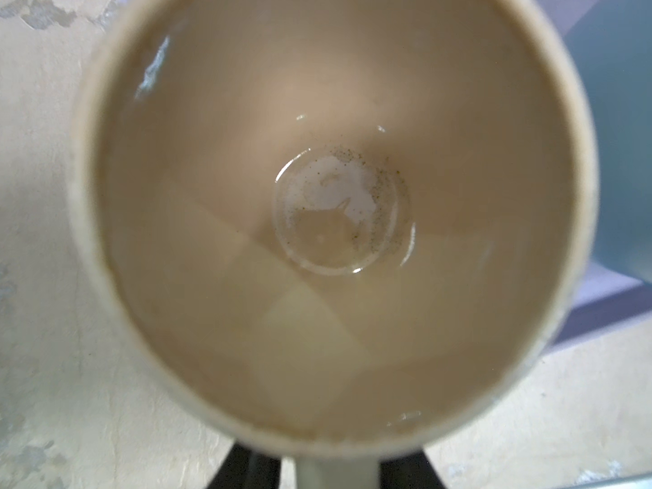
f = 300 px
If I'm looking through this camera, how far away is the point at 645,339? Roughly is fine.
=> roughly 5 in
the depth at the point at 104,475? Roughly is fine.
=> roughly 6 in
Please report the distance between the lens and the point at 487,487. Roughly is fine.
=> roughly 6 in
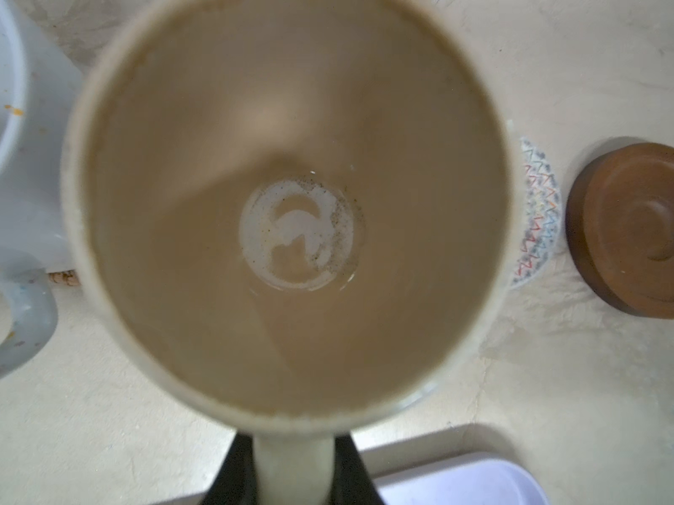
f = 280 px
If I'm looking through this camera, how far away is the point at 56,59? Roughly is fine.
=> roughly 3 in
the depth at the point at 17,455? Roughly is fine.
=> roughly 5 in
Please report the distance between the lens and the point at 501,24. Roughly is fine.
=> roughly 9 in
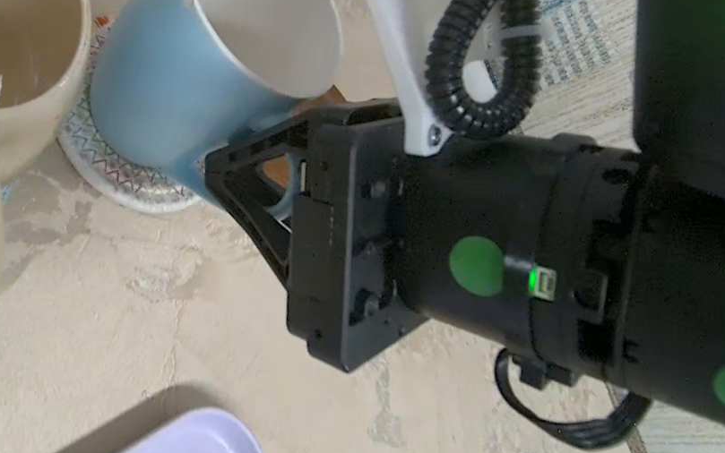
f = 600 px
If I'm looking through this camera, how far away is the point at 177,288? Roughly is fine.
=> roughly 11 in
the depth at the point at 686,329? Roughly is fine.
=> roughly 6 in
Please report the distance between the lens and the point at 97,92. Roughly is fine.
=> roughly 10 in
